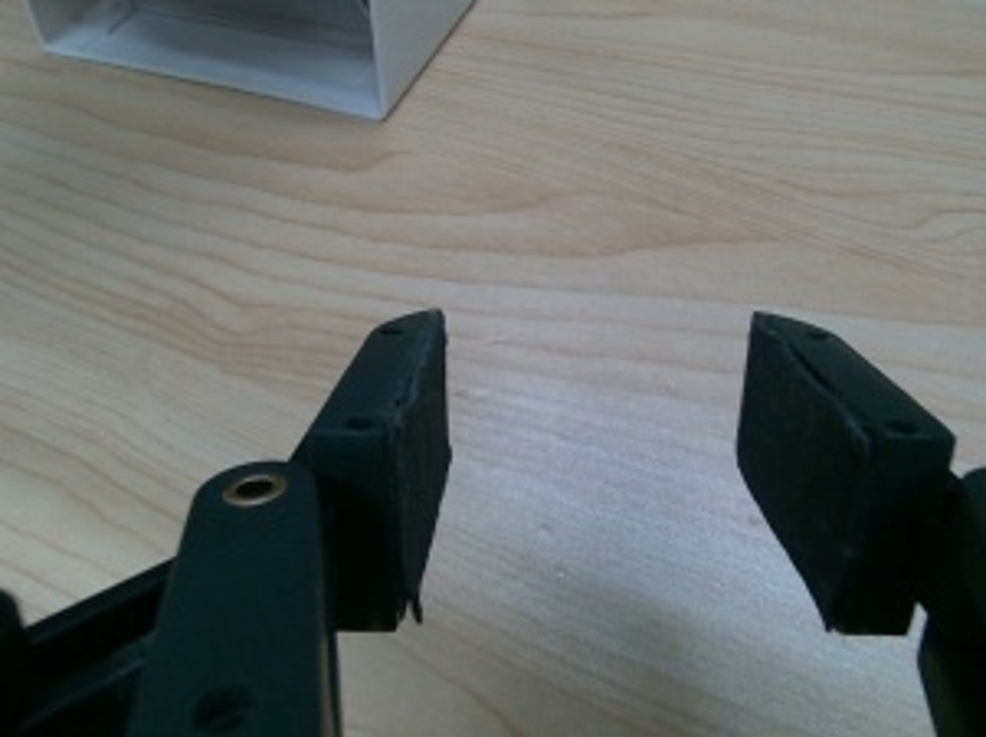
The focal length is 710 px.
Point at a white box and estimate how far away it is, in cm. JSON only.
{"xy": [299, 24], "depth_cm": 24.9}
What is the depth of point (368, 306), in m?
0.179
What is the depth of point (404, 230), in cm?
19.4
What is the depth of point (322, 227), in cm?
19.6
